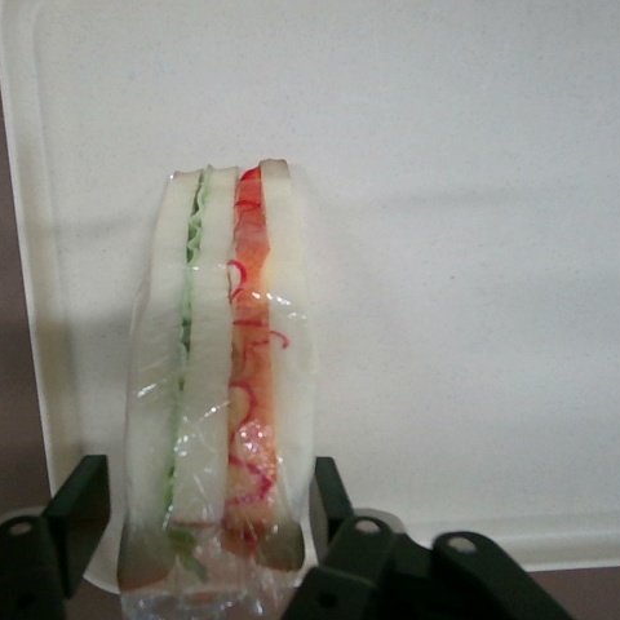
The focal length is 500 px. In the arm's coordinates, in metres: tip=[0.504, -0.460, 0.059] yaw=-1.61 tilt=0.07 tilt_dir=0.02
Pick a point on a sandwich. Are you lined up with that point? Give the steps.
Sandwich: at (221, 389)
Going straight down, the gripper lands at: (211, 477)
Gap right in the picture ≈ 0.005 m
Gap up in the picture ≈ 0.033 m
Picture right, in the arm's axes = (cos(yaw), sin(yaw)) = (cos(-1.61), sin(-1.61)) = (-0.039, -0.999)
Picture up, in the arm's axes = (-sin(yaw), cos(yaw)) = (0.999, -0.039)
Move = gap right · picture right + gap up · picture up = 0.005 · (-0.039, -0.999) + 0.033 · (0.999, -0.039) = (0.033, -0.006) m
Goal = tip + move = (0.504, -0.460) + (0.033, -0.006) = (0.537, -0.466) m
Distance to move = √(0.033² + (-0.006)²) = 0.034 m
Lined up (within 0.02 m)? 0.034 ≥ 0.02, so no
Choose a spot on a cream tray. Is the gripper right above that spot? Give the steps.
Cream tray: at (478, 258)
Going straight down, the gripper lands at: (211, 477)
Gap right in the picture ≈ 0.109 m
Gap up in the picture ≈ 0.071 m
Picture right, in the arm's axes = (cos(yaw), sin(yaw)) = (cos(-1.61), sin(-1.61)) = (-0.039, -0.999)
Picture up, in the arm's axes = (-sin(yaw), cos(yaw)) = (0.999, -0.039)
Move = gap right · picture right + gap up · picture up = 0.109 · (-0.039, -0.999) + 0.071 · (0.999, -0.039) = (0.067, -0.112) m
Goal = tip + move = (0.504, -0.460) + (0.067, -0.112) = (0.571, -0.572) m
Distance to move = √(0.067² + (-0.112)²) = 0.131 m
Lined up (within 0.02 m)? 0.131 ≥ 0.02, so no
